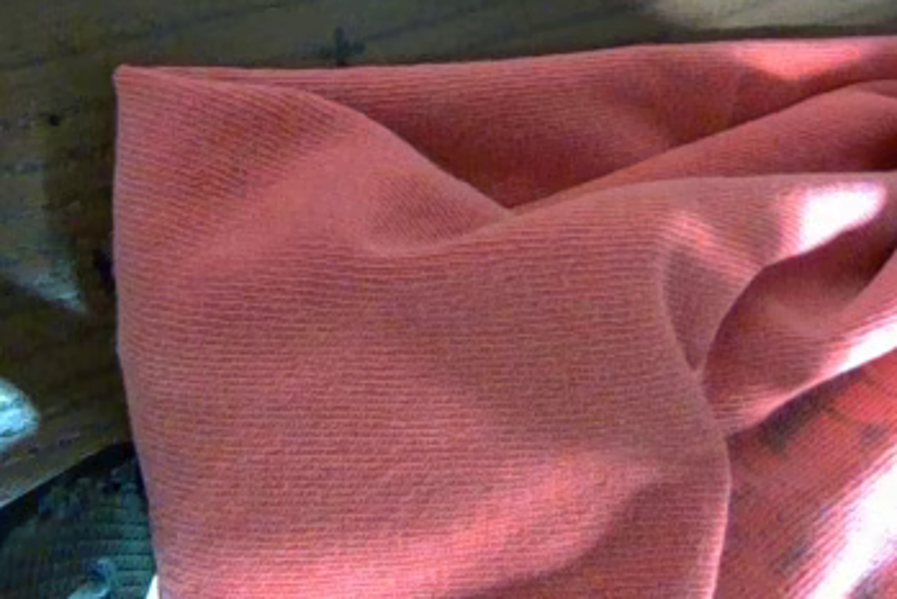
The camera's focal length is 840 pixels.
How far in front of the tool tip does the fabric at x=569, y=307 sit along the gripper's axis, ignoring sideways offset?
1.2 centimeters

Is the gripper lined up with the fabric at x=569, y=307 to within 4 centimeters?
yes

